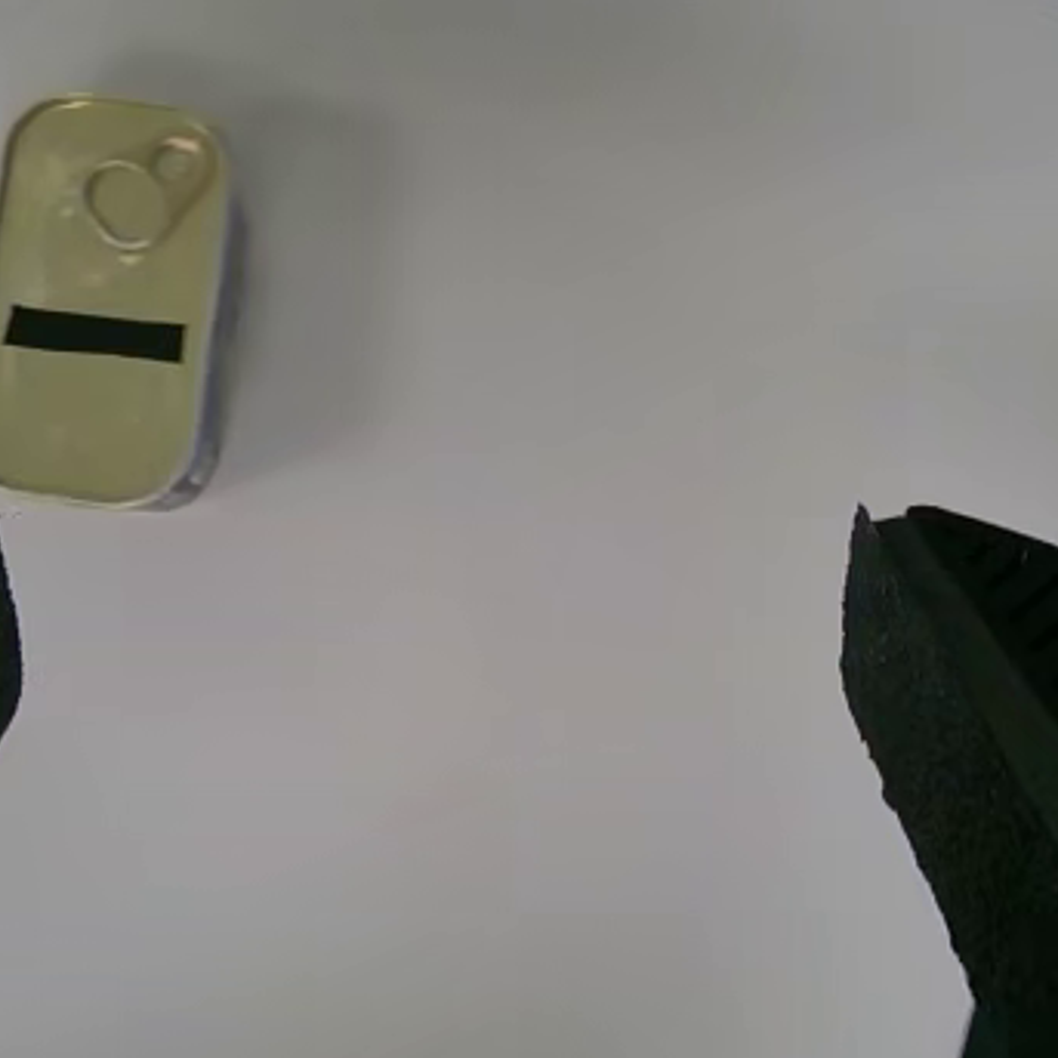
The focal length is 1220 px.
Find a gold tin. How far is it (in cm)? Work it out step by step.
Pixel: (94, 405)
Opposite edges: (77, 501), (147, 107)
Size in the image = √((147 − 77)² + (501 − 107)²) = 400 px
True size ≈ 10.3 cm
Distance = focal length × true size ÷ size in the image = 1220 × 10.3 ÷ 400 = 31.4 cm
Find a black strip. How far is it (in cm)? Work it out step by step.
Pixel: (66, 331)
Opposite edges: (11, 325), (182, 345)
Size in the image = √((182 − 11)² + (345 − 325)²) = 172 px
True size ≈ 4.2 cm
Distance = focal length × true size ÷ size in the image = 1220 × 4.2 ÷ 172 = 29.8 cm
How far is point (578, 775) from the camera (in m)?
0.341
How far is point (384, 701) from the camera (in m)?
0.338
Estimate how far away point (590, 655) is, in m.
0.346
